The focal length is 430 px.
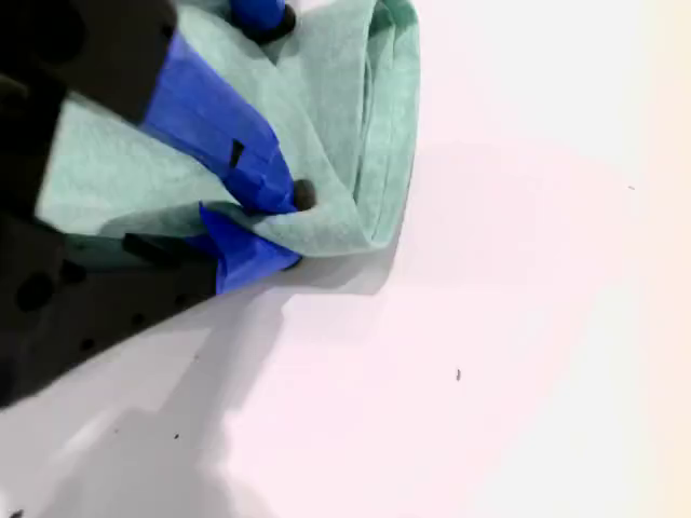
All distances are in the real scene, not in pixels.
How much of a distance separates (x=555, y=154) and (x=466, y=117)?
0.136 feet

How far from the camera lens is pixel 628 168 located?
0.594 feet

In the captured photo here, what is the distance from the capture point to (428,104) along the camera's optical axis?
0.186 meters

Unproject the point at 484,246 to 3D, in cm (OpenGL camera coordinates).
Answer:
(5.5, 0.7, -17.2)

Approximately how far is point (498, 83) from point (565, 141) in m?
0.039

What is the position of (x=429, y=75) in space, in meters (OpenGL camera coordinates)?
(0.036, 0.085, -0.189)

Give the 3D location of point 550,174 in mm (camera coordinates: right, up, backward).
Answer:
(86, 39, -180)

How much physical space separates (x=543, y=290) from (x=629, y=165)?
7.0 cm

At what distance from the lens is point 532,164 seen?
181 mm

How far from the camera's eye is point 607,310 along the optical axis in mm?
167

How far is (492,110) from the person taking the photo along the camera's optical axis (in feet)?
0.611

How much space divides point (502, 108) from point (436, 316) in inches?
3.86

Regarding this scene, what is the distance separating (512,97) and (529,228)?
0.200ft

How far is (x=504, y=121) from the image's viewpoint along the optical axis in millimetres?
185

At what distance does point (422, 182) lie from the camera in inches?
6.97

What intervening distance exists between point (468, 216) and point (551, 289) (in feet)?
0.144

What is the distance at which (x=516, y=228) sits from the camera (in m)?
0.174

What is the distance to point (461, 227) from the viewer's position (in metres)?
0.173
